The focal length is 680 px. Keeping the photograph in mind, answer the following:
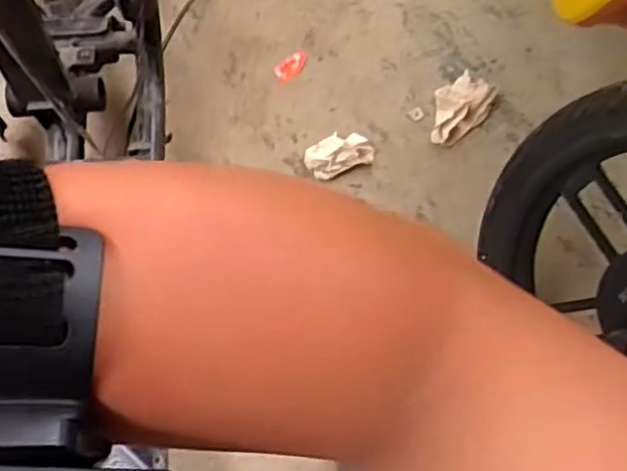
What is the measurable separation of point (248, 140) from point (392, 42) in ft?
0.812

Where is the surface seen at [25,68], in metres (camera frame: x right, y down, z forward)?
(-0.278, -0.161, 0.661)

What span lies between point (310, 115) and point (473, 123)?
212 millimetres

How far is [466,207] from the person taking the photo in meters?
0.827

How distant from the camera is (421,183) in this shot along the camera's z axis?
33.64 inches

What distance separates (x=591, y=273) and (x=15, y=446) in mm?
722

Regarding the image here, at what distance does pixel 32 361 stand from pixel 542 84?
872 millimetres

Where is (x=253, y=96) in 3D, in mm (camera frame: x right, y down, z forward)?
(-80, -185, 907)

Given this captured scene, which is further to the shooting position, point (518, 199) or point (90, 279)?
point (518, 199)

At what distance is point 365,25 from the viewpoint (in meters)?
0.953

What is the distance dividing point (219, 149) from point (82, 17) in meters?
0.230

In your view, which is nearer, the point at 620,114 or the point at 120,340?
the point at 120,340

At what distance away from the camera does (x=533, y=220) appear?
664 mm

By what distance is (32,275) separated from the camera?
0.150 m

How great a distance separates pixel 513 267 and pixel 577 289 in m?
0.151

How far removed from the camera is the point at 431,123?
87.6cm

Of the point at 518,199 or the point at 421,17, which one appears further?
the point at 421,17

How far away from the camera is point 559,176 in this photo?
61.8 cm

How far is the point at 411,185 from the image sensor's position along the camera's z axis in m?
0.852

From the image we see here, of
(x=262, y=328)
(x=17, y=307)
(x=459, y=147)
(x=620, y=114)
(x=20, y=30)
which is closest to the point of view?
(x=17, y=307)

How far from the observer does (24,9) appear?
2.065ft

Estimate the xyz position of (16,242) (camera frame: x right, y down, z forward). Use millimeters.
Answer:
(-67, 1, 155)

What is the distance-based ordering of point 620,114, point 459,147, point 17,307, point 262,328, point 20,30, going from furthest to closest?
point 459,147, point 20,30, point 620,114, point 262,328, point 17,307
